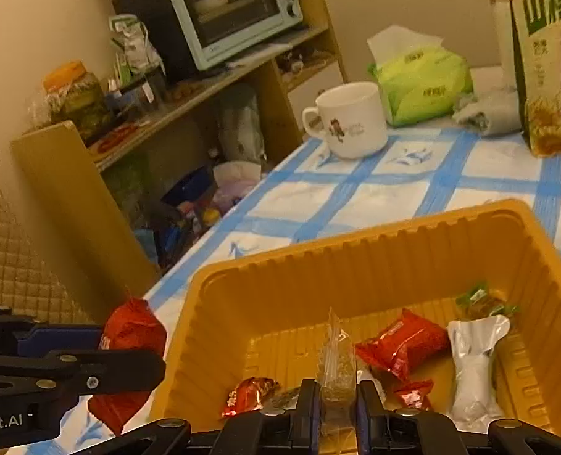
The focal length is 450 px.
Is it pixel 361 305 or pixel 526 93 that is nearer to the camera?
pixel 361 305

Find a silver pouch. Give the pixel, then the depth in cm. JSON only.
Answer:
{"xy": [473, 372], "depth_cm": 25.8}

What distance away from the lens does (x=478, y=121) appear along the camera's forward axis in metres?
0.550

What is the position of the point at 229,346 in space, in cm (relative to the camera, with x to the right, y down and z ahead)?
(-4.2, 9.4, 36.2)

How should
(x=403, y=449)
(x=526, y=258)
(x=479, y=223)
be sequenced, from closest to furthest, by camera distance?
(x=403, y=449) → (x=526, y=258) → (x=479, y=223)

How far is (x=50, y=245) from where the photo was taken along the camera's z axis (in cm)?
113.5

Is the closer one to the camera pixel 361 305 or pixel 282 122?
pixel 361 305

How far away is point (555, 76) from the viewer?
40.8 centimetres

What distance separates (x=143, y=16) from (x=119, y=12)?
0.111m

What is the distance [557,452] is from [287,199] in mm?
511

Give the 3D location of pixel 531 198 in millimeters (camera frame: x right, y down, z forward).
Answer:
(251, -35, 417)

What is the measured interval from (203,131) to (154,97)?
445 millimetres

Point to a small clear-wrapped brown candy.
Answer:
(335, 365)

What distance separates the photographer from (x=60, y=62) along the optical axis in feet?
3.625

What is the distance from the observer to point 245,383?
0.322m

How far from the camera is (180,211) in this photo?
3.841 feet

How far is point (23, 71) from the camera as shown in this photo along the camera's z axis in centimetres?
103.0

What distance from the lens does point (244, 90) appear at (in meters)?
1.262

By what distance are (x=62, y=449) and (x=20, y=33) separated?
109.2 cm

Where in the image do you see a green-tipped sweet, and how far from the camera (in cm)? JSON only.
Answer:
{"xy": [477, 297], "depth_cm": 31.7}
